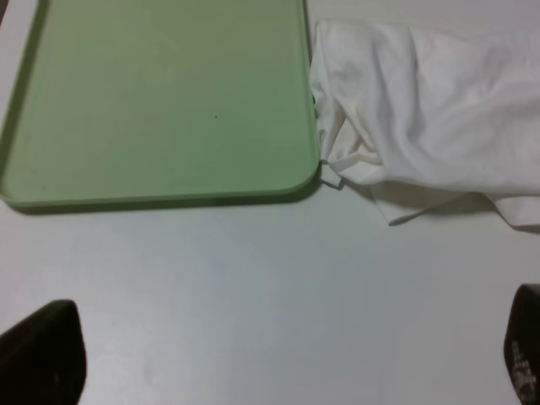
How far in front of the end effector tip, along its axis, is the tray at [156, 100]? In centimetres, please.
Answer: 31.1 cm
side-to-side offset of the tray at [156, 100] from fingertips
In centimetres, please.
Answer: Left: 9.6 cm
